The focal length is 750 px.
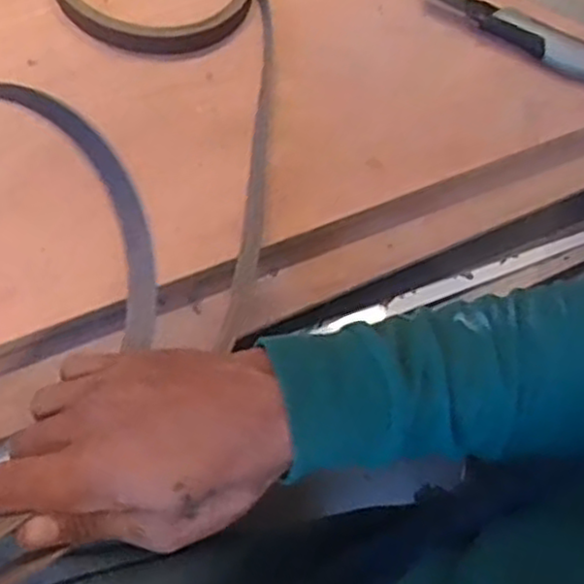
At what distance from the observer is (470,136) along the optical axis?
0.60 meters

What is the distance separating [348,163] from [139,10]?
226 mm

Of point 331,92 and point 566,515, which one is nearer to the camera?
point 566,515

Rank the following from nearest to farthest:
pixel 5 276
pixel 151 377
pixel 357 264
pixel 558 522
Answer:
pixel 151 377 → pixel 558 522 → pixel 5 276 → pixel 357 264

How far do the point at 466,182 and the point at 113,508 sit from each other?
39.1 cm

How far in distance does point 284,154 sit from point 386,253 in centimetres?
11.2

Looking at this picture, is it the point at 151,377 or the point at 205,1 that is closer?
the point at 151,377

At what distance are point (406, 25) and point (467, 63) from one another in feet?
0.20

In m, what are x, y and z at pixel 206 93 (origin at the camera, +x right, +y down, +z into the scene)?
(-0.070, -0.161, 0.601)

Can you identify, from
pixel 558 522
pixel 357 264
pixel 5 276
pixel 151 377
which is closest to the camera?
pixel 151 377

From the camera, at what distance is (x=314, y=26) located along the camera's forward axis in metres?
0.64

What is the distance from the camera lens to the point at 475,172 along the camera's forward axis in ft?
1.96

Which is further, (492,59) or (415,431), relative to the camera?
(492,59)

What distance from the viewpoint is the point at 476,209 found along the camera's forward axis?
615mm

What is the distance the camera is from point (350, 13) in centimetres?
64.1

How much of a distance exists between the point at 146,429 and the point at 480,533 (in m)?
0.23

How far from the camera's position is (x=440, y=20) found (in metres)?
0.64

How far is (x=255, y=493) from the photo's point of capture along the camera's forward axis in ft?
1.14

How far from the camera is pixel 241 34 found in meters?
0.63

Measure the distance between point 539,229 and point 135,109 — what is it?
350 millimetres

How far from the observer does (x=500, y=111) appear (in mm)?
615

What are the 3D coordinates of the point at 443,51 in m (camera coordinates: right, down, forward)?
(0.126, -0.200, 0.631)

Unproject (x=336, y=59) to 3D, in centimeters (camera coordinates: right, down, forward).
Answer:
(3.7, -19.7, 63.6)
